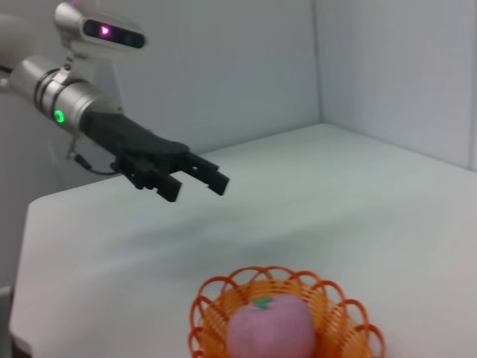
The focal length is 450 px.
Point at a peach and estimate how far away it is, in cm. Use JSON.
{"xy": [270, 327], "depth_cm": 31.5}
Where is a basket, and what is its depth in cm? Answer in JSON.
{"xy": [335, 314], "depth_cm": 35.6}
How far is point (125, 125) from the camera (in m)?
0.436
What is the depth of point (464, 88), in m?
0.597
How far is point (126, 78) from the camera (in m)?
0.814
